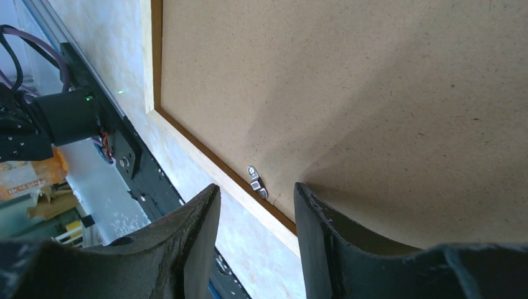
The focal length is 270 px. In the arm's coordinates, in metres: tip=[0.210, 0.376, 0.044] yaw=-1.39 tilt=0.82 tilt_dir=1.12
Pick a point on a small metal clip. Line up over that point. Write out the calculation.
Small metal clip: at (257, 186)
Spot straight below the gripper: (278, 175)
Gap right in the picture ≈ -0.015 m
Gap up in the picture ≈ -0.013 m
Picture right, in the arm's axes = (cos(yaw), sin(yaw)) = (cos(-1.39), sin(-1.39)) = (0.180, -0.984)
Picture up, in the arm's axes = (-sin(yaw), cos(yaw)) = (0.984, 0.180)
Move = gap right × picture right + gap up × picture up = -0.015 × (0.180, -0.984) + (-0.013) × (0.984, 0.180) = (-0.015, 0.012) m
Target = tip + move = (0.210, 0.376) + (-0.015, 0.012) = (0.195, 0.388) m
Distance to move = √((-0.015)² + 0.012²) = 0.019 m
Lined up before the move (within 0.02 m)? 0.019 < 0.02, so yes
